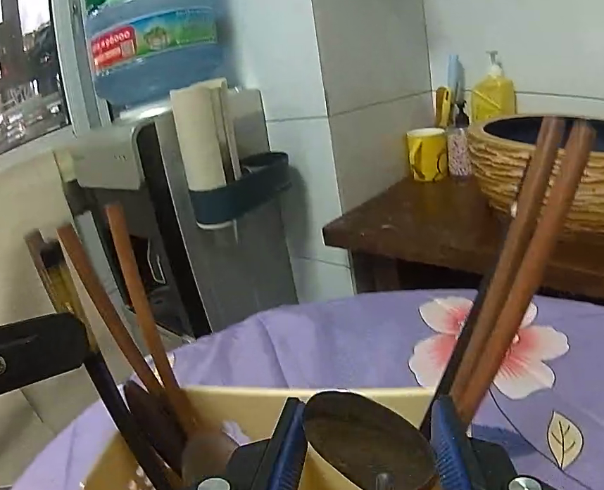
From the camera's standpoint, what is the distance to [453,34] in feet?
2.963

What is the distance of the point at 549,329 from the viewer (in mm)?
381

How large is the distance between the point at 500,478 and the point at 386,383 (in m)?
0.302

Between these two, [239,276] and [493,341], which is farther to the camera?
[239,276]

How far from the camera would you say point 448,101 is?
3.005 ft

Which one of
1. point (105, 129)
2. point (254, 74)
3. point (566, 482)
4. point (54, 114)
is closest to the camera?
point (566, 482)

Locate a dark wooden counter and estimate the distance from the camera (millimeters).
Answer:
(583, 259), 495 millimeters

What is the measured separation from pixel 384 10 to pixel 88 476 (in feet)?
3.040

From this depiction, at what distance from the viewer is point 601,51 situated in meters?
0.685

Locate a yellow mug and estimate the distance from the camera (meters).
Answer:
(427, 154), 0.884 meters

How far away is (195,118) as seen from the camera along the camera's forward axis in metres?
0.634

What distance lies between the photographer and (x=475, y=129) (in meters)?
0.659

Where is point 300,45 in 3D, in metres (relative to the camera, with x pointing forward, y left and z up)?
(0.717, 0.013, 0.358)

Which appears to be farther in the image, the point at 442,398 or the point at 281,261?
the point at 281,261

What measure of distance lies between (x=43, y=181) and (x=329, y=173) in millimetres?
629

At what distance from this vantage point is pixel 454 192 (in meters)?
0.810

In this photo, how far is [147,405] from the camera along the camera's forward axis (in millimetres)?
169

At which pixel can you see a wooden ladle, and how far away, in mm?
[372,441], 116 mm

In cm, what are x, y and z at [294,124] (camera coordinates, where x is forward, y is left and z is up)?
(80.5, 1.9, 23.1)

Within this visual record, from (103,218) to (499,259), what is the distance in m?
0.886
